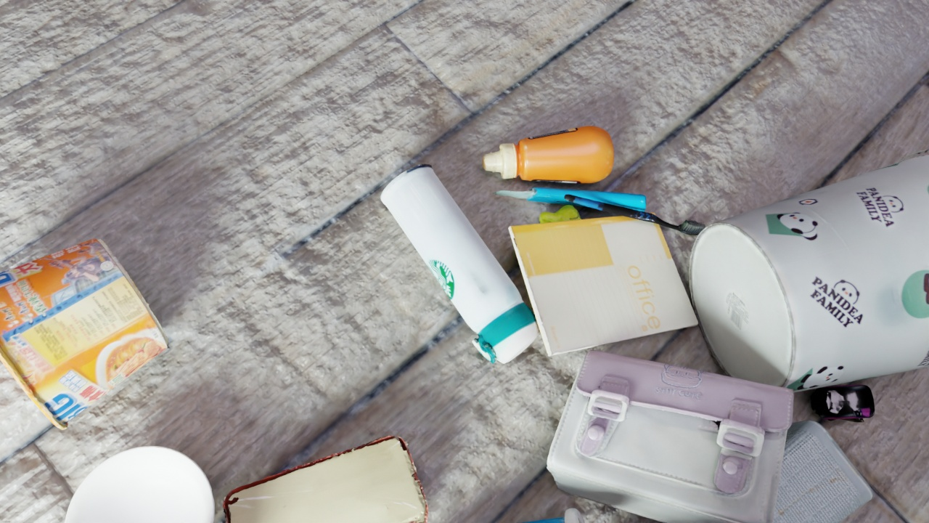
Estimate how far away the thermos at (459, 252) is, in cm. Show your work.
Edge pixels: (402, 172), (519, 354)
True size across the line of sight ≈ 23.0 cm
Size in pixels = √((519 − 402)² + (354 − 172)²) = 216 px
Focal length ≈ 670 px
Depth = focal length × true size ÷ size in pixels = 670 × 23.0 ÷ 216 = 71.3 cm
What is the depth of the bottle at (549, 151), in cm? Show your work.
Edge pixels: (483, 156), (613, 156)
True size across the line of sight ≈ 15.2 cm
Size in pixels = 613 − 483 = 130 px
Depth = focal length × true size ÷ size in pixels = 670 × 15.2 ÷ 130 = 78.3 cm
